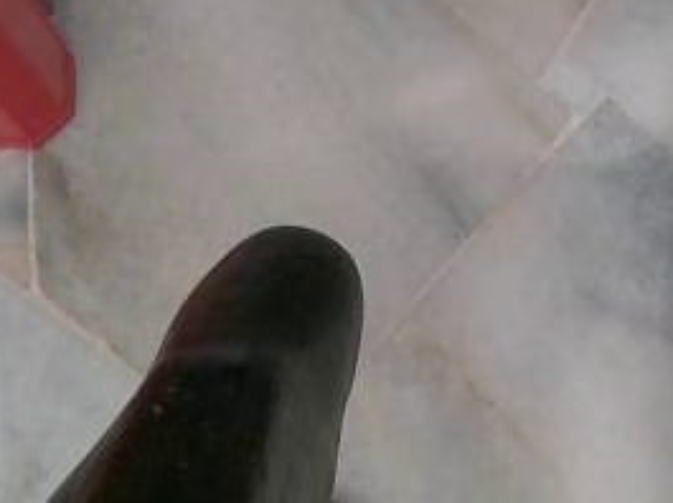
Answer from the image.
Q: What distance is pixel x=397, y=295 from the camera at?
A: 26.5 inches.
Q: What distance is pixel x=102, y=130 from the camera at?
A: 27.0 inches.
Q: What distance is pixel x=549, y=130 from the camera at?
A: 27.3 inches.
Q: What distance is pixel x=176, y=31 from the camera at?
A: 27.5 inches.
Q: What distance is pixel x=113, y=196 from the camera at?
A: 26.8 inches.
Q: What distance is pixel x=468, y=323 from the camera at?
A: 26.4 inches.
